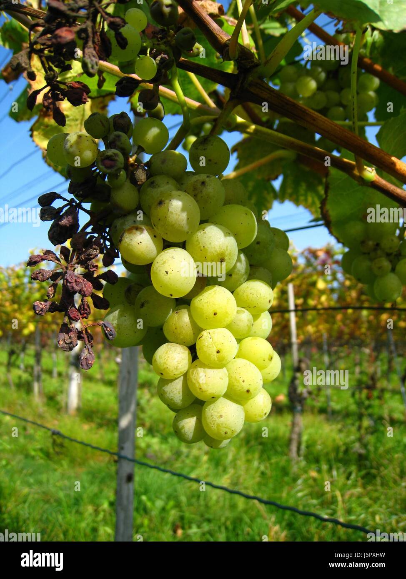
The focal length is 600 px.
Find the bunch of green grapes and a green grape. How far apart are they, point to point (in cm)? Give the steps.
Bunch of green grapes: at (199, 290), depth ≈ 20.9 cm
Green grape: at (212, 249), depth ≈ 19.6 cm
Gap across the image ≈ 1.4 cm
Depth gap = 20.9 − 19.6 = 1.3 cm
Distance = √(gap across the image² + depth gap²) = √(1.4² + 1.3²) = 1.9 cm
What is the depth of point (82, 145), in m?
0.19
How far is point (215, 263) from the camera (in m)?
0.20
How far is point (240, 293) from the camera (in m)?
0.22
